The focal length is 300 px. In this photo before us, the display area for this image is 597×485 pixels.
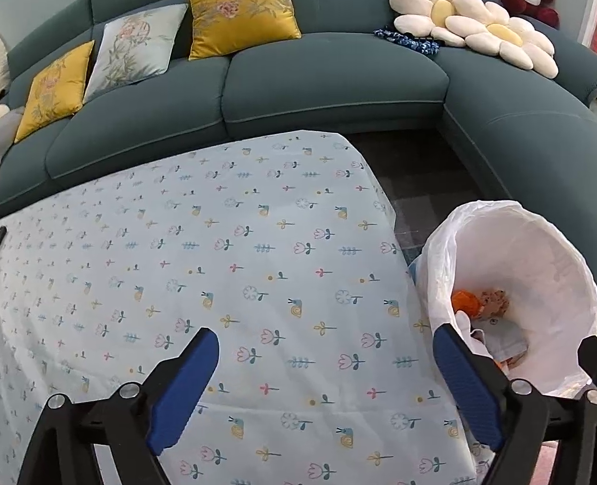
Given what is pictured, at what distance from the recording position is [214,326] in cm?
29.0

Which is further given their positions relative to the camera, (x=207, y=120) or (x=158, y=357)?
(x=207, y=120)

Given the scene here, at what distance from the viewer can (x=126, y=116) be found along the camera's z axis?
75.6 centimetres

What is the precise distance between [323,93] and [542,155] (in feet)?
1.95

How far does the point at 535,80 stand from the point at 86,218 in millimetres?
1351

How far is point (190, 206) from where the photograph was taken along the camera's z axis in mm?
397

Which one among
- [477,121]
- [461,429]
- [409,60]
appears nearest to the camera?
[461,429]

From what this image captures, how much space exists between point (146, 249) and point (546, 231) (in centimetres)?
54.0

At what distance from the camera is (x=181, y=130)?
0.77m

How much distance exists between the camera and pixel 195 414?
236 mm

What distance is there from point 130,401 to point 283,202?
1.080 ft

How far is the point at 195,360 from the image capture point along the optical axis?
9.6cm

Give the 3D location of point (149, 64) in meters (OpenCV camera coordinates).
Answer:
(-0.559, -0.646, 0.836)

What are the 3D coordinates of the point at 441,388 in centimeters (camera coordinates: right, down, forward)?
(12.9, 13.6, 22.6)

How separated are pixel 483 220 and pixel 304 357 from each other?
26.7 cm

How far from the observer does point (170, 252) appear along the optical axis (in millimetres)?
353

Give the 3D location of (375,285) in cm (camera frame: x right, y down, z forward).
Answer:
(8.0, 4.5, 30.1)

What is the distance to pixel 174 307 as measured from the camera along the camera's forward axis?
30.7 cm

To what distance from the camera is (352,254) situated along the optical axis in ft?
1.07

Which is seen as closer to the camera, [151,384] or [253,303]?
[151,384]

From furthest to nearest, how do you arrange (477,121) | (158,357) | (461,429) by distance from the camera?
(477,121)
(158,357)
(461,429)

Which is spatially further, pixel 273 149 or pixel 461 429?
pixel 273 149

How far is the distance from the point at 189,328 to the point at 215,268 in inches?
3.01
